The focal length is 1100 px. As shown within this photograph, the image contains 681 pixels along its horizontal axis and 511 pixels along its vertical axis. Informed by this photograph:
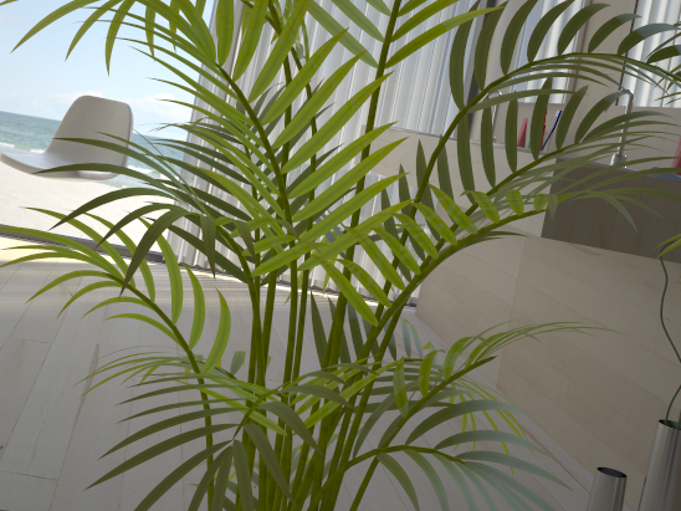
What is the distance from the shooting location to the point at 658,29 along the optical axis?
4.13 feet

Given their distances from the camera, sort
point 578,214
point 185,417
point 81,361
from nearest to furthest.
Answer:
point 185,417 → point 578,214 → point 81,361

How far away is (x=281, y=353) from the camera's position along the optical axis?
3.58 m

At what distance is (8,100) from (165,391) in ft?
46.8

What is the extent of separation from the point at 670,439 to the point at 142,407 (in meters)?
1.21

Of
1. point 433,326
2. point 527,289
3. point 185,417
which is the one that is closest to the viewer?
point 185,417

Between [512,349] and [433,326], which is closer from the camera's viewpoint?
[512,349]

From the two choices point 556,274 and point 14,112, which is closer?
point 556,274

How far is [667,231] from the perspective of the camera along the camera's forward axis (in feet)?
8.06

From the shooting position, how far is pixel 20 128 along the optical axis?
1455 cm

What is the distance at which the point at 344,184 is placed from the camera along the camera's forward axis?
3.57 feet

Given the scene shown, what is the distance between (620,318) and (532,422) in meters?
0.59

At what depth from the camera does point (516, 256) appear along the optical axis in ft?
12.2

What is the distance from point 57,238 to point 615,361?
6.70 ft

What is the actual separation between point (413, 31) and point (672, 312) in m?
2.52

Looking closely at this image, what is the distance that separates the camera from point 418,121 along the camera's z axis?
4.85m

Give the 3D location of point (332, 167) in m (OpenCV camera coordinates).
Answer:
(-0.01, -0.09, 1.07)

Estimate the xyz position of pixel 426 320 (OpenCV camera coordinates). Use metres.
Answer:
(0.36, 0.27, 4.70)

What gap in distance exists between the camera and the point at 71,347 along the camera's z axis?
310cm

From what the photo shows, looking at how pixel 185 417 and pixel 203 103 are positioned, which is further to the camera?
pixel 203 103

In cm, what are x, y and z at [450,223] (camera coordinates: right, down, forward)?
(46, -14, 458)

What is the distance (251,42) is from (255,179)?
0.20m

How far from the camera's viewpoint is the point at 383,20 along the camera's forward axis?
15.8 feet
